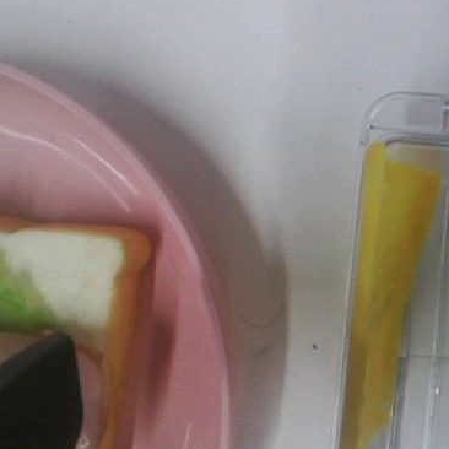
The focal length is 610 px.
Which object has the larger distance to the gripper's fingertips, the sandwich at <6, 281> or the plate at <11, 147>?
the plate

With the gripper held still, toward which side of the image should the white bread slice at <85, 269> be moved to come in line with it?
right

With respect to the picture, does the white bread slice at <85, 269> head down or up to reach the plate at <11, 147>?
up

